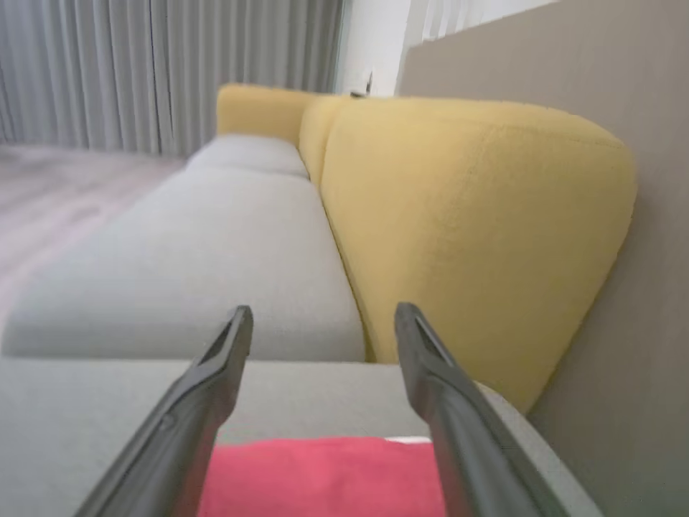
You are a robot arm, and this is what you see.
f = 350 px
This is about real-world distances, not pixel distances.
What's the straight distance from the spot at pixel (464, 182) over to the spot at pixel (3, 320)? Around 121.9 cm, point to point.
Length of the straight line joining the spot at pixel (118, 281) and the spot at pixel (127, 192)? It's about 188.3 cm.
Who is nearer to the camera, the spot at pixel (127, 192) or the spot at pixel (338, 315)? That would be the spot at pixel (338, 315).
